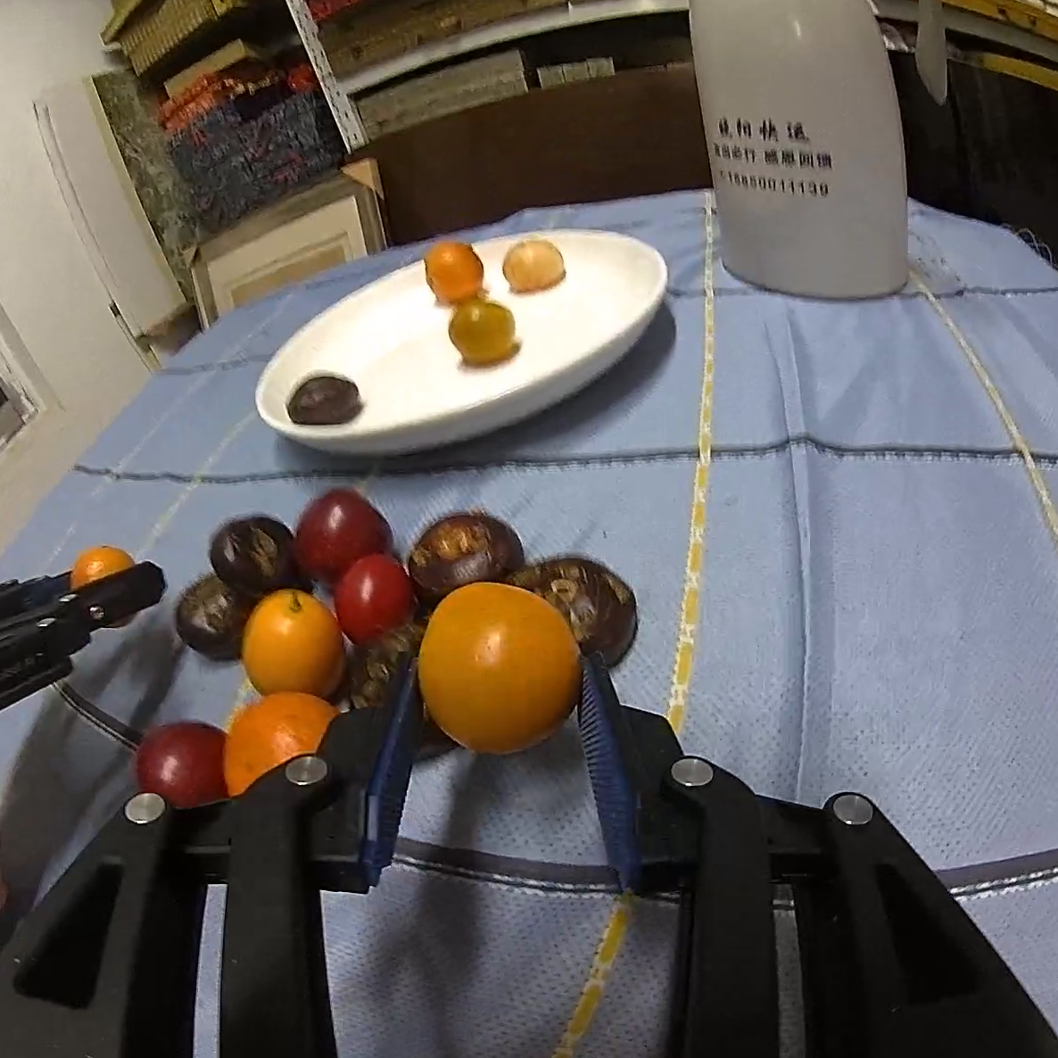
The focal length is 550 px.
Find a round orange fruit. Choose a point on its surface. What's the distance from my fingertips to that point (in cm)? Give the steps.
Where the fingertips would meet: pixel (506, 680), depth ≈ 12.9 cm
Round orange fruit: pixel (499, 667), depth ≈ 10.9 cm
Ahead = object depth - fingertip depth = 10.9 - 12.9 = -2.0 cm
Right of the fingertips ≈ -0.2 cm
Down from the fingertips ≈ -0.9 cm
Distance = √(ahead² + right² + down²) = √((-2.0)² + (-0.2)² + (-0.9)²) = 2.2 cm
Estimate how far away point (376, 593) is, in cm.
17.7
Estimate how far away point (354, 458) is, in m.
0.285
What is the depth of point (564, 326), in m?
0.316
